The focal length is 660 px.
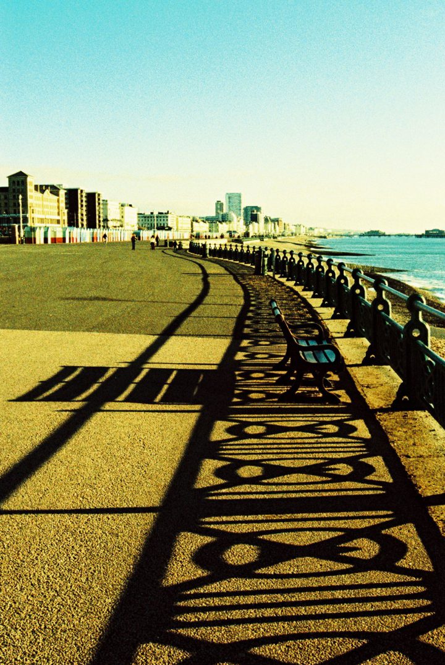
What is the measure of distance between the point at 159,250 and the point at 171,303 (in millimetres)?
45615

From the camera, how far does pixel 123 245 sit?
73.6m

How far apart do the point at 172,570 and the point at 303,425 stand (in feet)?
8.73

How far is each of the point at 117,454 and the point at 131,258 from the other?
35616 mm

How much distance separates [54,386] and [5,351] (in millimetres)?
2395

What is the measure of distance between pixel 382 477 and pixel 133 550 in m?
1.87

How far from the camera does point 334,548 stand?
134 inches

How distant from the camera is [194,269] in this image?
98.6 ft

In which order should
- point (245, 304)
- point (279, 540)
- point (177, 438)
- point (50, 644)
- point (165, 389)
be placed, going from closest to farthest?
point (50, 644) < point (279, 540) < point (177, 438) < point (165, 389) < point (245, 304)

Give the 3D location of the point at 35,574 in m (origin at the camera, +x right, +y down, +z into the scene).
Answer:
(-0.89, 1.15, 3.12)

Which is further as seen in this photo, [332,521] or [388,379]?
[388,379]

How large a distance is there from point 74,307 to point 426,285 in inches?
1131

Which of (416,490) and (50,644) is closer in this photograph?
(50,644)

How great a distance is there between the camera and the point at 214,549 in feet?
11.1

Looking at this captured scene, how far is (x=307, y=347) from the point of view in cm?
657

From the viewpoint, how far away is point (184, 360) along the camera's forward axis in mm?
8617

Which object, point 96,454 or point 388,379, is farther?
point 388,379

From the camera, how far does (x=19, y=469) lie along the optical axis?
4523 millimetres

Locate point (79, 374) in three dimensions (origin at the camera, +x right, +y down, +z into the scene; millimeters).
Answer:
(-1659, 487, 7613)

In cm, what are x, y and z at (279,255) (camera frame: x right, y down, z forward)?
(234, -317, 2720)

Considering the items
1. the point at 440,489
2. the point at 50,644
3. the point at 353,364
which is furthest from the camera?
the point at 353,364

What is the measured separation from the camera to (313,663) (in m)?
2.50

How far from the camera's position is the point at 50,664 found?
2.50 meters
